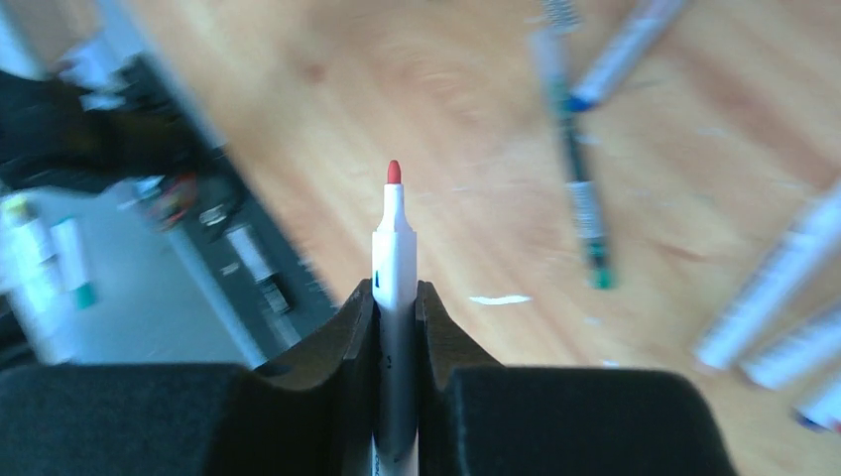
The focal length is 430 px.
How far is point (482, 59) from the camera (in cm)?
24.7
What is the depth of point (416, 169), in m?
0.281
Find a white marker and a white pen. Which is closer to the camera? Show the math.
White marker: pixel (605, 68), depth ≈ 20.8 cm
White pen: pixel (395, 238), depth ≈ 11.7 cm
Comparison: 11.7 < 20.8
Closer: white pen
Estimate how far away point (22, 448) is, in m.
0.030
